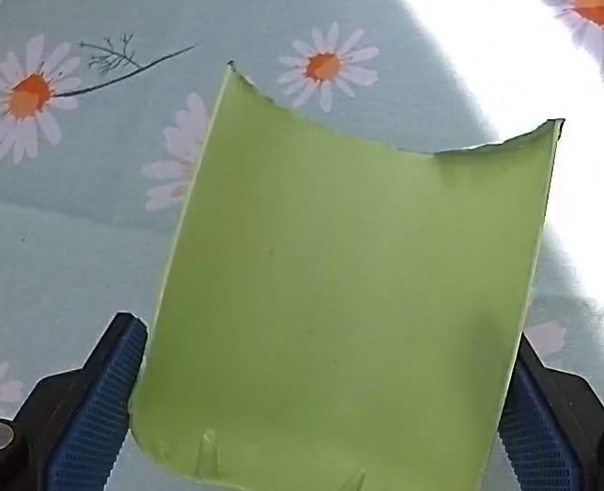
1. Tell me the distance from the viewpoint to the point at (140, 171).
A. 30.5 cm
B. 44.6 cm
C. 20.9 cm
C. 20.9 cm
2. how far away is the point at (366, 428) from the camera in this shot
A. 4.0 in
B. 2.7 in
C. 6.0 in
A. 4.0 in
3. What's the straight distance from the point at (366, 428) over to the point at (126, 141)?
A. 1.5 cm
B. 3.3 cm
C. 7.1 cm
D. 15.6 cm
D. 15.6 cm
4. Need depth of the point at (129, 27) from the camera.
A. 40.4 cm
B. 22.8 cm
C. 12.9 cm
B. 22.8 cm
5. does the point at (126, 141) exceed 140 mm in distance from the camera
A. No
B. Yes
B. Yes
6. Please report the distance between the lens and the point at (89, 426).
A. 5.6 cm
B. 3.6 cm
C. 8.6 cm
C. 8.6 cm
